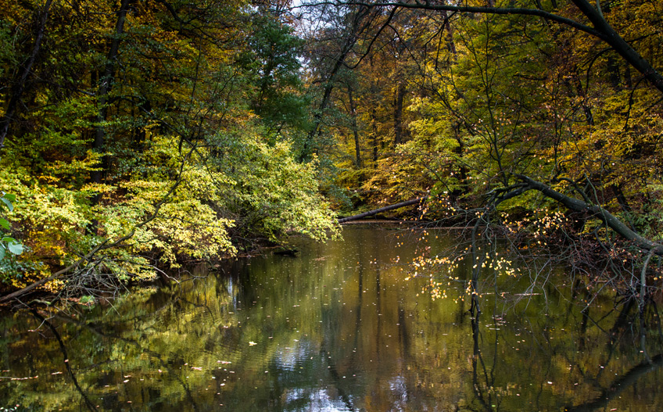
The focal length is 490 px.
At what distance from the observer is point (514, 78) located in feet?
44.9

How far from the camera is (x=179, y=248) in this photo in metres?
12.8

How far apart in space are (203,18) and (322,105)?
10.2 meters

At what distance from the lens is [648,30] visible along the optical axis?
26.2ft

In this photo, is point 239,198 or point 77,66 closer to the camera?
point 77,66

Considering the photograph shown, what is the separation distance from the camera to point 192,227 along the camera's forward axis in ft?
37.6

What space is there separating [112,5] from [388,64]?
26.8 ft

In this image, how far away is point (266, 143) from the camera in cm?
1592

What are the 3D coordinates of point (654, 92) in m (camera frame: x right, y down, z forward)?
(6.14, -2.16, 9.59)

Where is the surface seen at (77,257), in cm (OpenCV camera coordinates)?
(-481, 97, 914)

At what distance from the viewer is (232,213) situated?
14.8 meters

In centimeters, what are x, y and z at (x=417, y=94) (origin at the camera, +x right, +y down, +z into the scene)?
(350, -454, 2033)

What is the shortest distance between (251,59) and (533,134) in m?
11.2

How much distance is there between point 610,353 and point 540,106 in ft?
21.1

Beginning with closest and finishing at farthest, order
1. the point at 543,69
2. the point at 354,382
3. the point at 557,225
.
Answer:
the point at 354,382 < the point at 557,225 < the point at 543,69

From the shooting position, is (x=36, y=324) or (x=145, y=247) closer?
(x=36, y=324)

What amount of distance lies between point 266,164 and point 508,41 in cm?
781

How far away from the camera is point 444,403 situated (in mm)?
5388

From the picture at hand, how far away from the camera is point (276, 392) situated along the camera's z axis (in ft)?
18.8

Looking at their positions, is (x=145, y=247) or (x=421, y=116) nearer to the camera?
(x=145, y=247)

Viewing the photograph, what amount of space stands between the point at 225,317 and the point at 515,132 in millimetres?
8244

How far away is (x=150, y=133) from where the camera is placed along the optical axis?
1231 cm

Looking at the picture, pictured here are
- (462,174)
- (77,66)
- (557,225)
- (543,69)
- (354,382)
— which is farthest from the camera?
(462,174)
